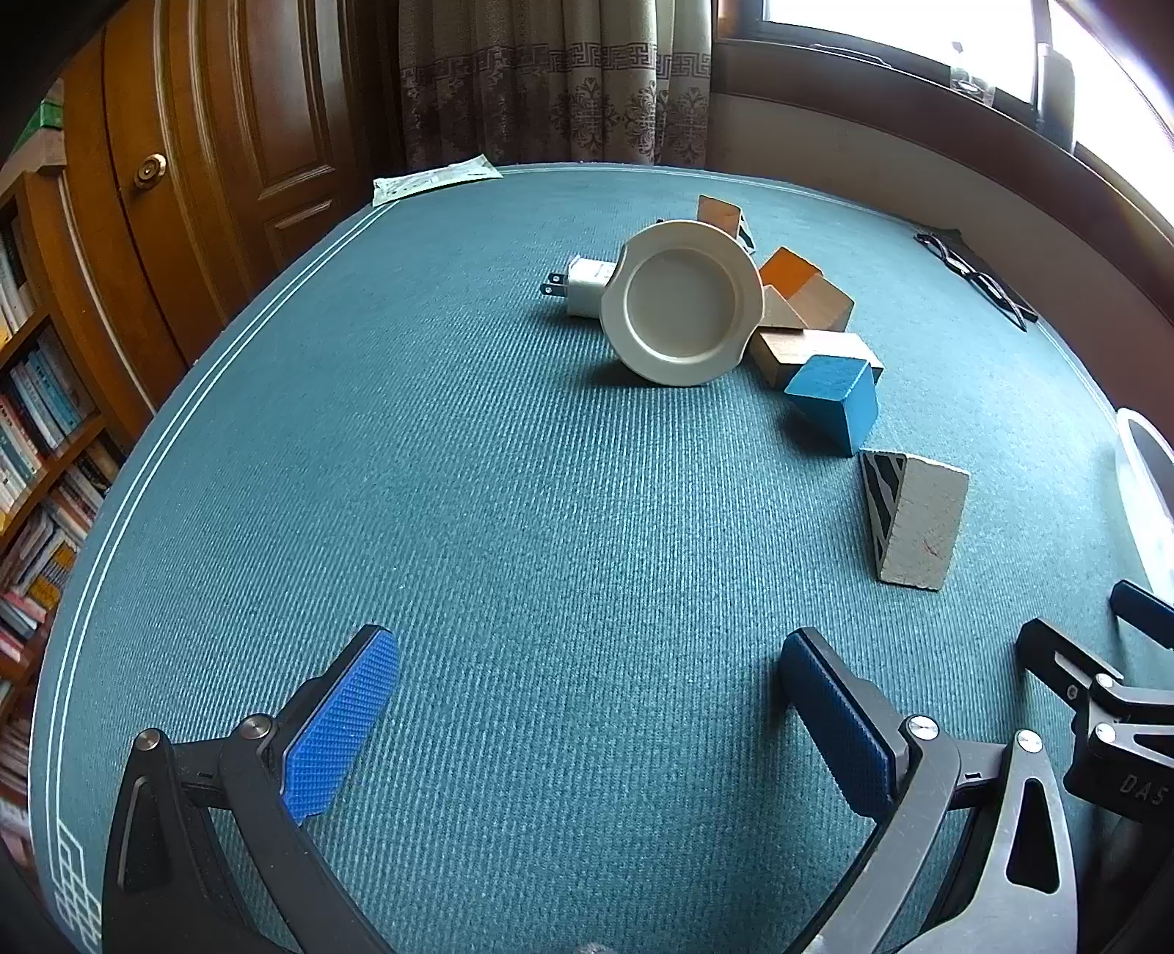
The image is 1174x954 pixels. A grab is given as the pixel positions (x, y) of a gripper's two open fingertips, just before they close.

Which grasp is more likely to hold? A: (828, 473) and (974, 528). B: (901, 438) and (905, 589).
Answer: A

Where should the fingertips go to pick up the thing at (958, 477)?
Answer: [[856, 511], [962, 532]]

